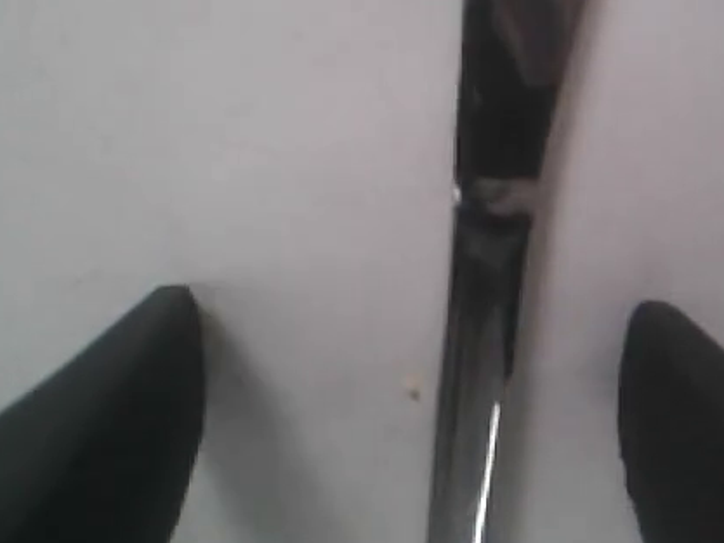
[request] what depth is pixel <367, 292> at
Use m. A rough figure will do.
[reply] 0.13 m
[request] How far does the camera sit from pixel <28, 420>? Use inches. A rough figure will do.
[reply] 3 in
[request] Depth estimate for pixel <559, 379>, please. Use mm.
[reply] 133 mm
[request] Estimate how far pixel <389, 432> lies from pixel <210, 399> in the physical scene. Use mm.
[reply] 28 mm
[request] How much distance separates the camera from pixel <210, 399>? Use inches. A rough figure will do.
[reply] 5 in
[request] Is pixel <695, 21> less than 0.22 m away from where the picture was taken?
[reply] Yes
